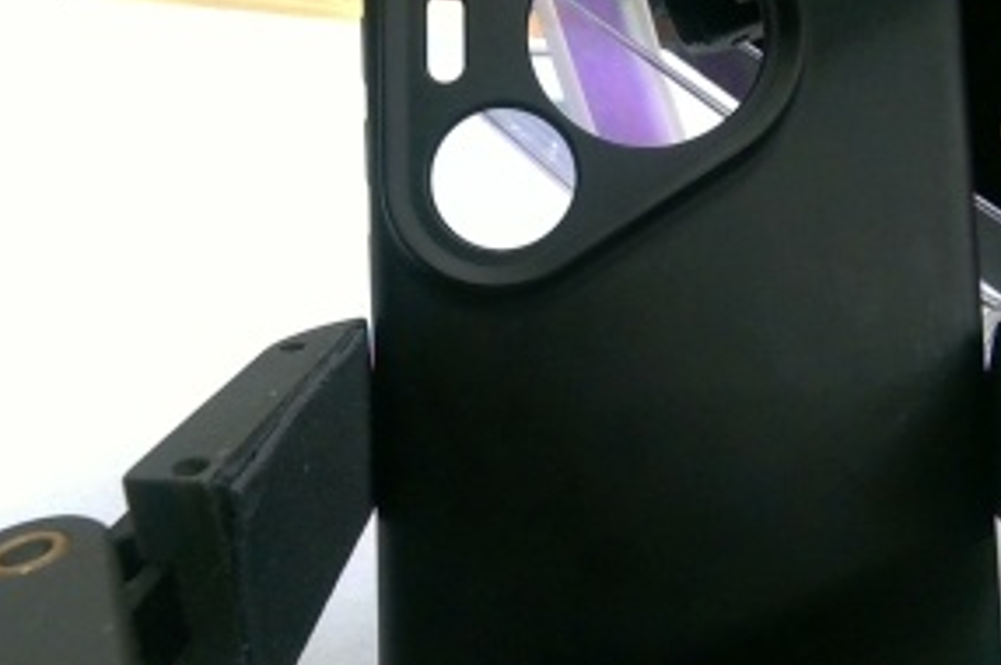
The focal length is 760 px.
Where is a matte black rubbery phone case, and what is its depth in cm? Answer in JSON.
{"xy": [687, 523], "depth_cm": 8.9}
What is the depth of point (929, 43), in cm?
9.6
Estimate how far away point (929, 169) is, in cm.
9.4
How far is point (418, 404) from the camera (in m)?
0.095
